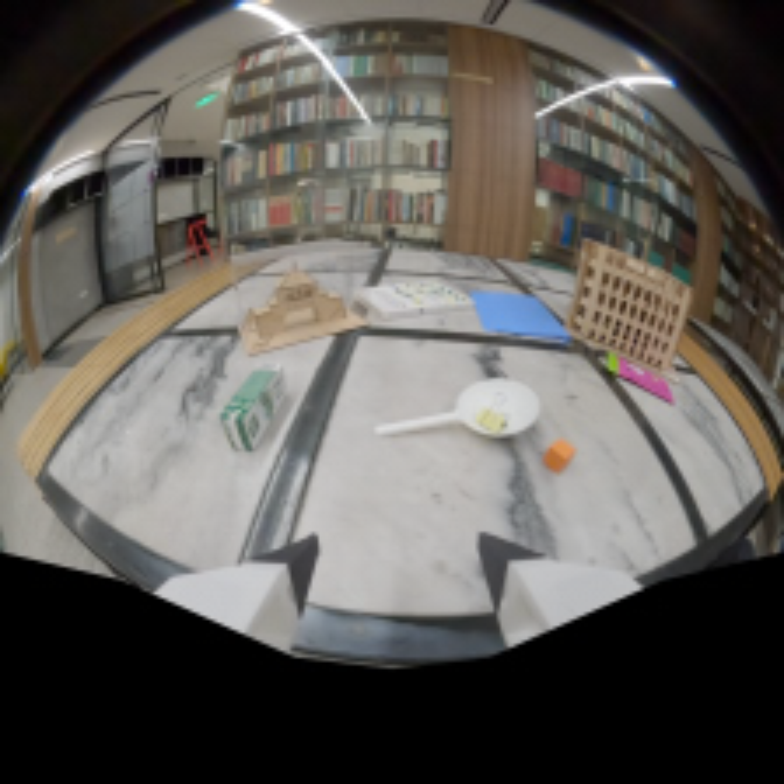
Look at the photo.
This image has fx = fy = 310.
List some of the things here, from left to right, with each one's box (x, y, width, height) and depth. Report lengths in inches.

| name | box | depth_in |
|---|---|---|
| green and white box | [220, 364, 67, 88] | 14.2 |
| white book | [326, 189, 20, 35] | 79.6 |
| white book | [357, 280, 115, 38] | 32.3 |
| white pan | [374, 378, 165, 60] | 16.2 |
| blue folder | [472, 290, 98, 53] | 30.4 |
| yellow block | [476, 410, 32, 24] | 15.4 |
| orange cube | [542, 441, 36, 31] | 13.0 |
| pink marker | [620, 357, 56, 45] | 21.7 |

